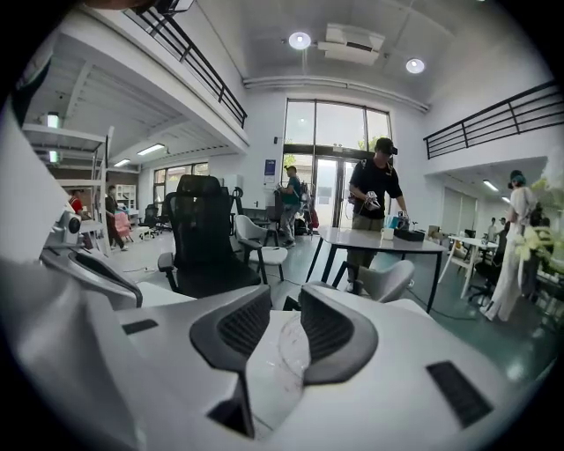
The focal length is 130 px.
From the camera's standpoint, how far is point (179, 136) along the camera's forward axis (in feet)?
8.073

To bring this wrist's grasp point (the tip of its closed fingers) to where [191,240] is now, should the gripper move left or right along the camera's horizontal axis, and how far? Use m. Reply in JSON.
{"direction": "left", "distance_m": 0.682}

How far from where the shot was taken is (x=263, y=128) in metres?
3.329

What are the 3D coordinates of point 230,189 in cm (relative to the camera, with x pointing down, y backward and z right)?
(-87.5, -331.3, -148.4)

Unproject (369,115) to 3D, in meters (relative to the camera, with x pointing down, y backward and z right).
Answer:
(-3.326, -3.050, 2.578)

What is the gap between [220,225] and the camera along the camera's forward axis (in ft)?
3.338

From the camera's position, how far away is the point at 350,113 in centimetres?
316.2

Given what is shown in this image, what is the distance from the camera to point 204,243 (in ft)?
2.988

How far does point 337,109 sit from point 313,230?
12.531 ft

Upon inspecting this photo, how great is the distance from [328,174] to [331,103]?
2372 millimetres

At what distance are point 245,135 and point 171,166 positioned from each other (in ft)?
11.872

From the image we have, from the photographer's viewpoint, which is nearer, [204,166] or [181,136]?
[181,136]

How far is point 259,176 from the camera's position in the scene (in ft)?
11.609

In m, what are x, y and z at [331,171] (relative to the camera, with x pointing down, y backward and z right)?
(-1.467, -3.539, 1.286)

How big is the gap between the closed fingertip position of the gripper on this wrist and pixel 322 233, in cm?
94.2

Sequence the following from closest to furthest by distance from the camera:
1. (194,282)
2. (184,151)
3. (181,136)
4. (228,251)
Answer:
(194,282) → (228,251) → (181,136) → (184,151)

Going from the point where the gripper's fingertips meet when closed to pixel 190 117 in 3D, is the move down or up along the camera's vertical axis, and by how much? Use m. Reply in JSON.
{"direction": "up", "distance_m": 1.733}

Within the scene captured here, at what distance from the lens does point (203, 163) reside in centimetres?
387.3

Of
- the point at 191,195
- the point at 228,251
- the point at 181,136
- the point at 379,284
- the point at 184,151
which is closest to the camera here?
the point at 379,284

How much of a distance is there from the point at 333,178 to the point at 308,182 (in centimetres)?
71.9

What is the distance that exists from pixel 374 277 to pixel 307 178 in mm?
3441

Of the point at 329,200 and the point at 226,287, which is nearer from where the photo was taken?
the point at 226,287

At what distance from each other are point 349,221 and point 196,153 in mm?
5291

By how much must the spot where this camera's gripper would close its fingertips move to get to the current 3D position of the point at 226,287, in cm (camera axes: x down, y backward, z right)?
(31.6, -56.9, -33.2)

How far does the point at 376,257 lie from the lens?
89.98 inches

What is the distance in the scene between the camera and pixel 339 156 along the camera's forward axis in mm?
3364
